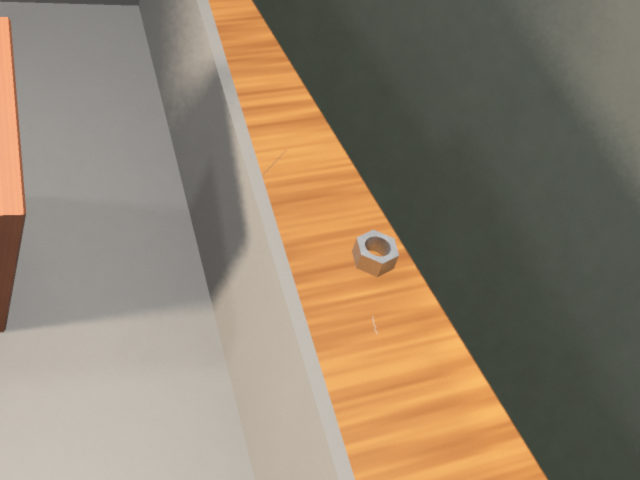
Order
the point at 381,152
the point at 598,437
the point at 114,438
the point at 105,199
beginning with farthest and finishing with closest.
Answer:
the point at 381,152
the point at 598,437
the point at 105,199
the point at 114,438

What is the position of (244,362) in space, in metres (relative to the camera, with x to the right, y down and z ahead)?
(-0.026, 0.042, 0.414)

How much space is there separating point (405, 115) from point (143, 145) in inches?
13.70

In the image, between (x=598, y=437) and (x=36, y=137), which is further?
(x=598, y=437)

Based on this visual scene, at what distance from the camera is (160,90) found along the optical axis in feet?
1.736

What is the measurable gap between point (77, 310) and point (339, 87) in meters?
0.495

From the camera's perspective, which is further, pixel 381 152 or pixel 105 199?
pixel 381 152

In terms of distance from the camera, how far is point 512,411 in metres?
0.767

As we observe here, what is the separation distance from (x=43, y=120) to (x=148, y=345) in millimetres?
122

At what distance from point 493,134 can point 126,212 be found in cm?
32.0

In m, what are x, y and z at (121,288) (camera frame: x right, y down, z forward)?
(-0.074, 0.018, 0.450)

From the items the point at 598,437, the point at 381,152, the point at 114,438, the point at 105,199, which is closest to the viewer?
the point at 114,438

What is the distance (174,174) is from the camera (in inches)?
19.59

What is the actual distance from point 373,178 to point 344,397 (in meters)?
0.449

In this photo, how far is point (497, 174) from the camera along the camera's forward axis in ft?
2.424

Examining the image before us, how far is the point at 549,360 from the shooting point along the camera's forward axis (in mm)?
722

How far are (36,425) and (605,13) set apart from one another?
0.376m

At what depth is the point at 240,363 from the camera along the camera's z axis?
0.419 m

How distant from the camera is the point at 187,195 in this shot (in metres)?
0.487

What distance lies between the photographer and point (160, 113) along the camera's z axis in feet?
1.710

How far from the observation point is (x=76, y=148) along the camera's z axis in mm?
495

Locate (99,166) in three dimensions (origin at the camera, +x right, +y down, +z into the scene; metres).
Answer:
(-0.089, -0.030, 0.491)

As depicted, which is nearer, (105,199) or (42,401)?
(42,401)
